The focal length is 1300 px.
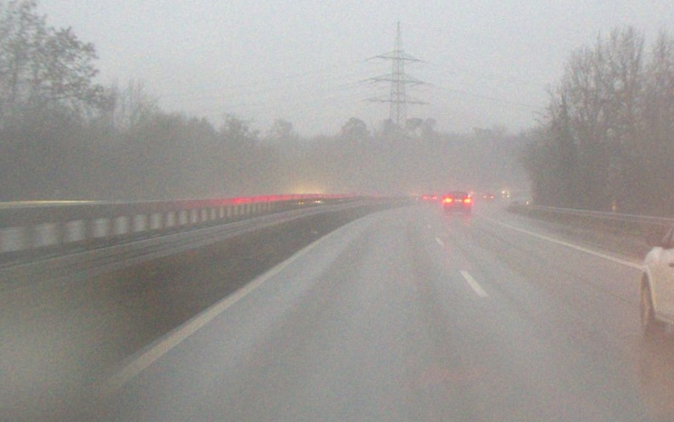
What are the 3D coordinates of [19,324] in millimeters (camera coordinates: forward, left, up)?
(14127, 3361, -1149)

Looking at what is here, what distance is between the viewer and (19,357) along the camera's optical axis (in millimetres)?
11470

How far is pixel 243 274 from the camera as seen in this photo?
2258 centimetres

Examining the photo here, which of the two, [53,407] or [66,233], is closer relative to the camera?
[53,407]

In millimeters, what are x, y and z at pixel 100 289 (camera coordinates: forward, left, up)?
(17313, 3086, -968)

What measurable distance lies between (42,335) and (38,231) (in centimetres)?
128

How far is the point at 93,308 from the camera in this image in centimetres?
1542

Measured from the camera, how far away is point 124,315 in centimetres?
1505

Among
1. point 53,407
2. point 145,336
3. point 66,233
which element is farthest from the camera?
point 66,233

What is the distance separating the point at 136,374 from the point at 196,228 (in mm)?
14175

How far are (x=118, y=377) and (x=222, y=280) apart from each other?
430 inches

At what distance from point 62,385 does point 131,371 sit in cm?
107

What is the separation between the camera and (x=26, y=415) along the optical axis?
8.79 meters

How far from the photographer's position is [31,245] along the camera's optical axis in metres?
14.1

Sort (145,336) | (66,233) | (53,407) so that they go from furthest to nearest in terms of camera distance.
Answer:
1. (66,233)
2. (145,336)
3. (53,407)

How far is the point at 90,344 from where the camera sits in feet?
40.2

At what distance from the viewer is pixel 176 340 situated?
42.4 feet

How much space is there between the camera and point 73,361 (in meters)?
11.3

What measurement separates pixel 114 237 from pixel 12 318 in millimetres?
3916

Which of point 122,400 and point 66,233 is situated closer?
point 122,400

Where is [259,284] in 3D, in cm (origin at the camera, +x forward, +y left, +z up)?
(2067, 121, -110)

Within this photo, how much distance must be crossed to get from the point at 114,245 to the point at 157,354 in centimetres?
648
